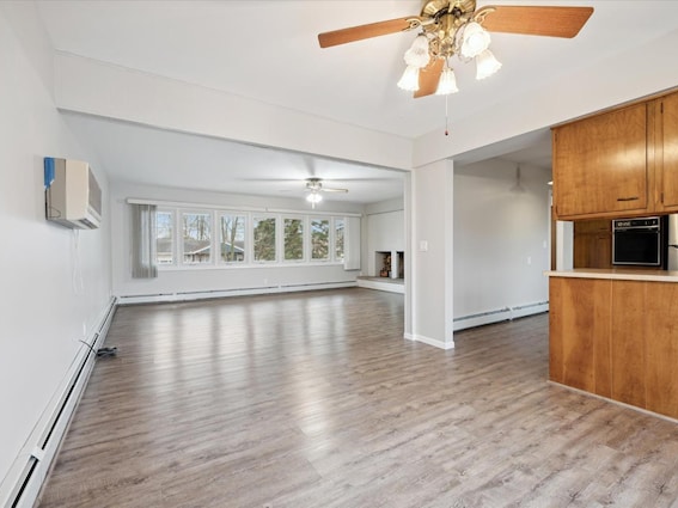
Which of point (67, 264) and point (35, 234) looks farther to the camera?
point (67, 264)

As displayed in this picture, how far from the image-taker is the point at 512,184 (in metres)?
5.17

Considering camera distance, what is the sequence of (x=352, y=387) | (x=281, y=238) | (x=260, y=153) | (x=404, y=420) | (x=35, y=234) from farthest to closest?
1. (x=281, y=238)
2. (x=260, y=153)
3. (x=352, y=387)
4. (x=404, y=420)
5. (x=35, y=234)

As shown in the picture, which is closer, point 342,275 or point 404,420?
point 404,420

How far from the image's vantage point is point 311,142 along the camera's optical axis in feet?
10.7

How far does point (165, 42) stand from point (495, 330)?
4.76m

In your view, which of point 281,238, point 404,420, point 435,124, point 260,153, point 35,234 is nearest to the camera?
point 35,234

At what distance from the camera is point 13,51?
57.6 inches

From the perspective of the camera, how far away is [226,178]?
6.05 metres

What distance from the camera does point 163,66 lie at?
2378mm

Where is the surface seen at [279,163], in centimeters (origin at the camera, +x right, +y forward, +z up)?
(-90, 489, 135)

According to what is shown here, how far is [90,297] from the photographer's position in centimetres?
360

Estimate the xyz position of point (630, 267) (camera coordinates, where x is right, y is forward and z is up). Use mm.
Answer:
(2800, 3254, -126)

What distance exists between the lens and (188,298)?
7.18 m

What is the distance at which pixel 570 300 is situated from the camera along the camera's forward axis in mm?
2711

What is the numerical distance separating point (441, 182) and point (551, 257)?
3379mm

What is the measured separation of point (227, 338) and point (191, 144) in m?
2.47

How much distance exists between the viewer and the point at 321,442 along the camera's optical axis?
1.95 metres

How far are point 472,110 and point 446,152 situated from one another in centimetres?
50

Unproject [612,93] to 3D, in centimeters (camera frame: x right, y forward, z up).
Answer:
(197, 244, 116)

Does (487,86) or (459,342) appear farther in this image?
(459,342)

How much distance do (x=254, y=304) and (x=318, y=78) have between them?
5.10 m

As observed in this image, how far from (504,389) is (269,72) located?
3113mm
